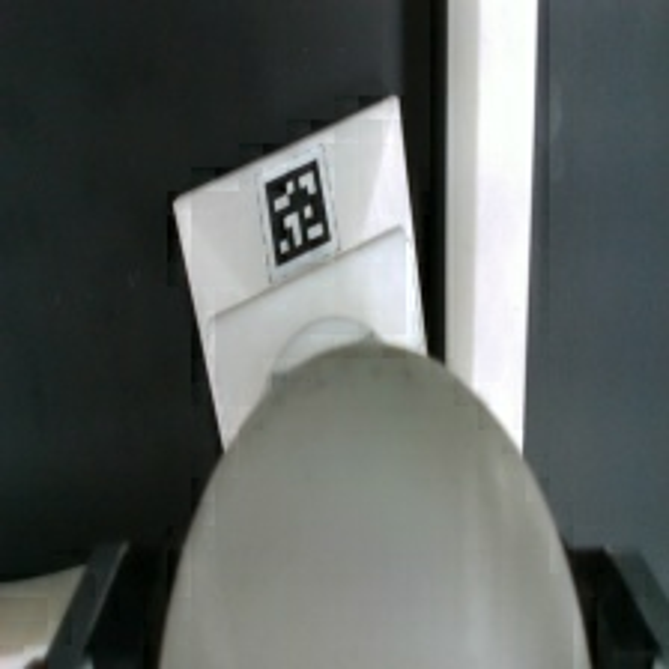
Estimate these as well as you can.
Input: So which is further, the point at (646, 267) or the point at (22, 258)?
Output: The point at (646, 267)
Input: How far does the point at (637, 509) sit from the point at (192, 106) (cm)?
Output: ~22.8 cm
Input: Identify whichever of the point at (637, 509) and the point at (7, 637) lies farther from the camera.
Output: The point at (637, 509)
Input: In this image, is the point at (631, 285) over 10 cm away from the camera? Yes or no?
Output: Yes
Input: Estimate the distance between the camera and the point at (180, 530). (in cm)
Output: ~20.2 cm
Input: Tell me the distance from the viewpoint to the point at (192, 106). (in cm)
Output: ~17.7 cm
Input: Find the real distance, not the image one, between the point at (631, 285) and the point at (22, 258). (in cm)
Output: ~25.2 cm
